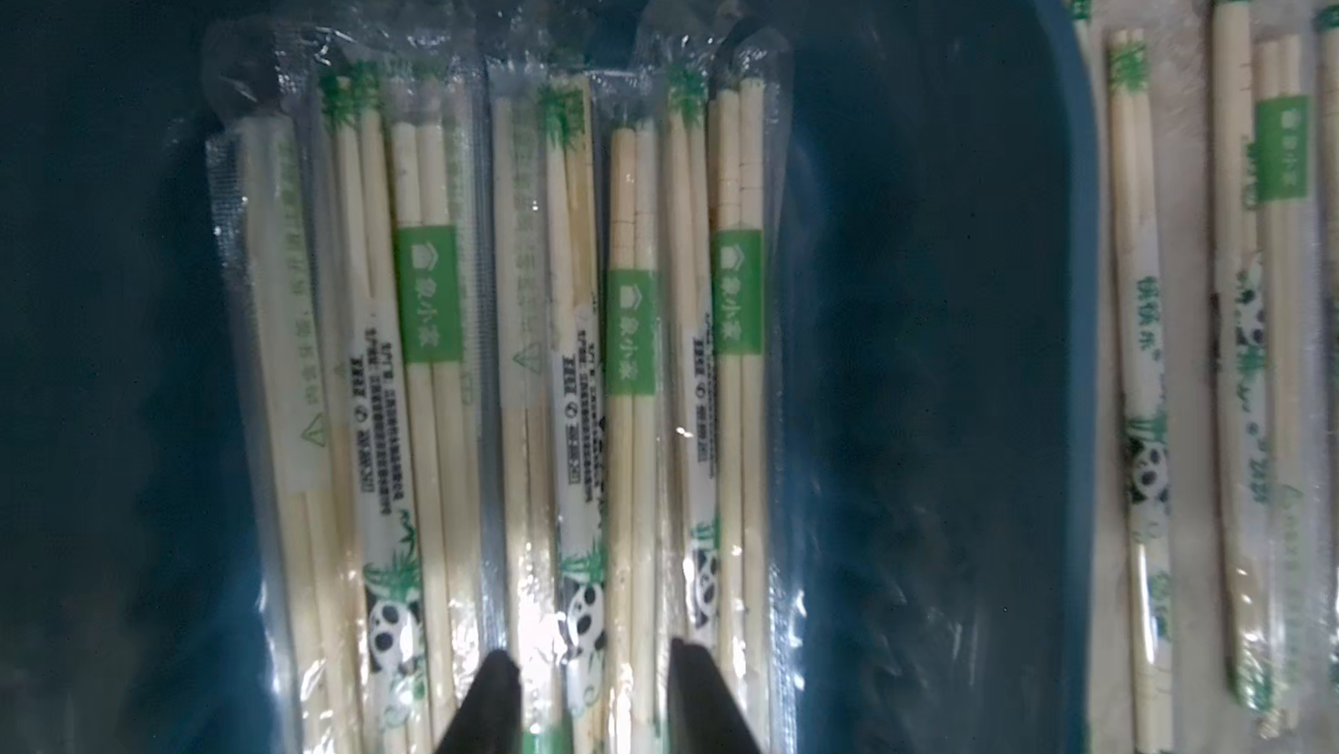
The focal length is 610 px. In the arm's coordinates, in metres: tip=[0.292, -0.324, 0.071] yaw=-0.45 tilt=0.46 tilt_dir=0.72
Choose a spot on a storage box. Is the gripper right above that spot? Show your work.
Storage box: at (35, 275)
Going straight down, the gripper lands at: (572, 582)
Error right in the image: about -0.076 m
Error up in the image: about 0.059 m
Image right, in the arm's axes = (cos(yaw), sin(yaw)) = (cos(-0.45), sin(-0.45)) = (0.900, -0.435)
Image up, in the arm's axes = (-sin(yaw), cos(yaw)) = (0.435, 0.900)
Move = error right * image right + error up * image up = -0.076 * (0.900, -0.435) + 0.059 * (0.435, 0.900) = (-0.043, 0.086) m
Target = tip + move = (0.292, -0.324) + (-0.043, 0.086) = (0.249, -0.238) m
Distance to move = sqrt((-0.043)^2 + 0.086^2) = 0.096 m
Lined up (within 0.02 m)? 0.096 >= 0.02, so no
